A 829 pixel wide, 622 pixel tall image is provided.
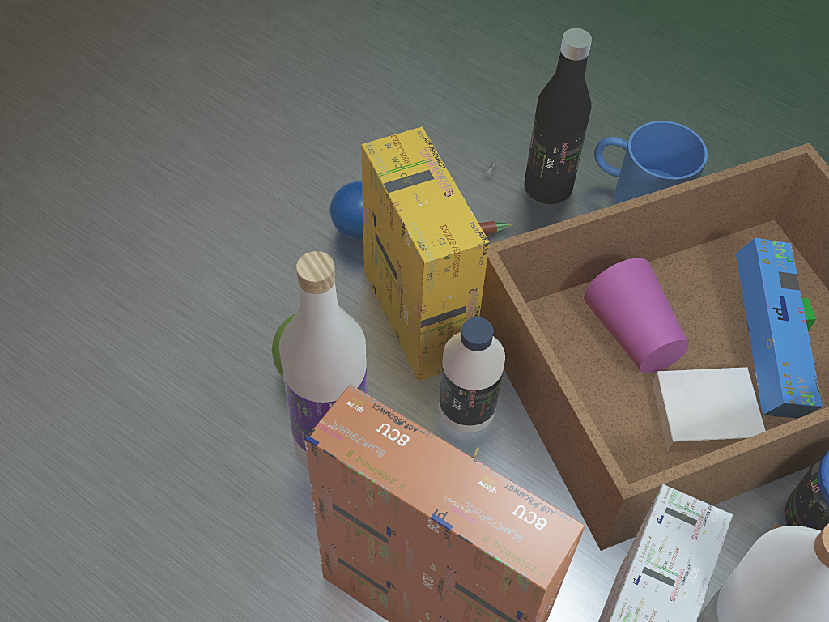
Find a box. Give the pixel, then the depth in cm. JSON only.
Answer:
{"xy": [419, 246], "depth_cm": 95.7}

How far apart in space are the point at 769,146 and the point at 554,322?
1.315ft

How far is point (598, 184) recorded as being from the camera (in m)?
1.29

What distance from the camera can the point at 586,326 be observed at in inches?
45.80

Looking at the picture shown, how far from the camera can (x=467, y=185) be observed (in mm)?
1280

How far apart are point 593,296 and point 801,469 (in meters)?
0.27

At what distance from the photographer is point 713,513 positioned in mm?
834

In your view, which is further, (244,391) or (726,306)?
(726,306)

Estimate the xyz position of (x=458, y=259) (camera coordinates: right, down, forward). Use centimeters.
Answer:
(4.1, -4.7, 96.5)

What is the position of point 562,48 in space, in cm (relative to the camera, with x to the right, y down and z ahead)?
(15.4, -27.4, 109.8)

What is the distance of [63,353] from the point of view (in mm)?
1131

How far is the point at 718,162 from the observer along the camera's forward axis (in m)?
1.31

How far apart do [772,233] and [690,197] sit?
0.552 ft

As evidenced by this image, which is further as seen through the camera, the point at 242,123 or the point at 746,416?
the point at 242,123

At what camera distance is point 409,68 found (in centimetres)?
139.2

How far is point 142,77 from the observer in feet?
4.50

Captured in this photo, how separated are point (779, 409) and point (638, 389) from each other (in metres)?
0.14

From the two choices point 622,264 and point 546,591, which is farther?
point 622,264
